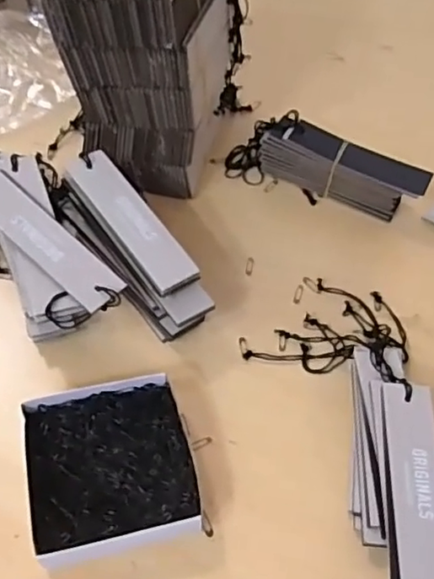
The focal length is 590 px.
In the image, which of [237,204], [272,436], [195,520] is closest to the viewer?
[195,520]

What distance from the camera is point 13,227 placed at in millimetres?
404

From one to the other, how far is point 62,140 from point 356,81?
314 millimetres

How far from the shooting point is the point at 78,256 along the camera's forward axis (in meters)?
0.398

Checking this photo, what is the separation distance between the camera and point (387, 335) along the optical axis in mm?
445

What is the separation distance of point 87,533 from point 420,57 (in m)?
0.624

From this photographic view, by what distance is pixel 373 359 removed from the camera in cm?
39.6

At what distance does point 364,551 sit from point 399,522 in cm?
3.6

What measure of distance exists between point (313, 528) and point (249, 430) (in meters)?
0.079

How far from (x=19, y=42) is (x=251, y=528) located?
1.792 feet

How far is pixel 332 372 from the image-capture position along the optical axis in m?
0.426

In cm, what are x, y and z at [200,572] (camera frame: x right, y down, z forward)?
(-1.0, 17.0, 33.4)

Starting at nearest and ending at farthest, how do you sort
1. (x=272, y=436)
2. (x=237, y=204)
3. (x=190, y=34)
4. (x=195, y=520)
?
(x=195, y=520)
(x=272, y=436)
(x=190, y=34)
(x=237, y=204)

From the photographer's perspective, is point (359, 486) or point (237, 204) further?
point (237, 204)

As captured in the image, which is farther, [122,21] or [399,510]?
[122,21]

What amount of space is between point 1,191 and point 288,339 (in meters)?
0.227

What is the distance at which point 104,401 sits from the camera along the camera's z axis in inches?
15.23

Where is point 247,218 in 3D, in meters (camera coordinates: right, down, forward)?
(0.027, -0.059, 0.532)

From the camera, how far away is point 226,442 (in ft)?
1.278

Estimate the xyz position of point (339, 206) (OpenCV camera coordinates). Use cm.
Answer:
(11.0, -7.1, 53.9)

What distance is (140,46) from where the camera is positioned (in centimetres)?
44.9

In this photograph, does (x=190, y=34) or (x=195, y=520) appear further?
(x=190, y=34)

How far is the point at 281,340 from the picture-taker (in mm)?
443
